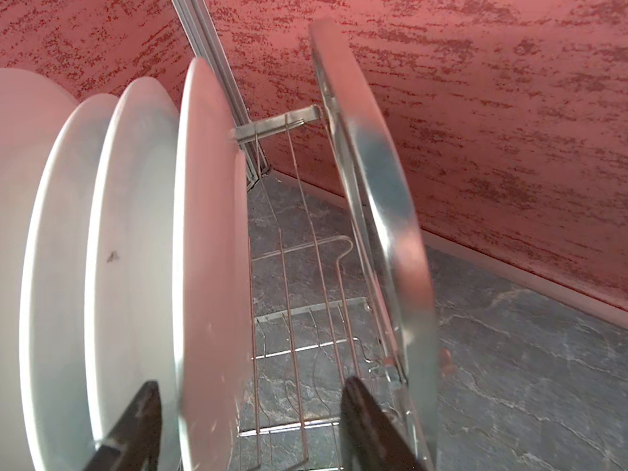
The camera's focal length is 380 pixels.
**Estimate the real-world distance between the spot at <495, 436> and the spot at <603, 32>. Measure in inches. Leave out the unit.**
13.9

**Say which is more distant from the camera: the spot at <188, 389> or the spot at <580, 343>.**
spot at <580, 343>

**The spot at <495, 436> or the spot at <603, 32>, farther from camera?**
spot at <495, 436>

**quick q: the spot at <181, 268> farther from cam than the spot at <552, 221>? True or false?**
false

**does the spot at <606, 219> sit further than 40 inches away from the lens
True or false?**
false

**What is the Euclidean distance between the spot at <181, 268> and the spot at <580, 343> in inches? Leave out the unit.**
19.6

